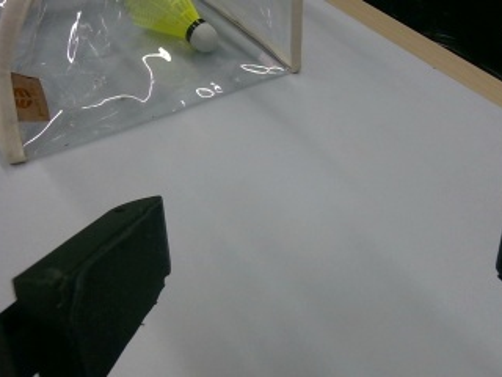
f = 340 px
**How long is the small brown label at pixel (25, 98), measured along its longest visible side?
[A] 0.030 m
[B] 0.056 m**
A

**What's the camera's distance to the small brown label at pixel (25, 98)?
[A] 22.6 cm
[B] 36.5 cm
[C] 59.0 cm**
A

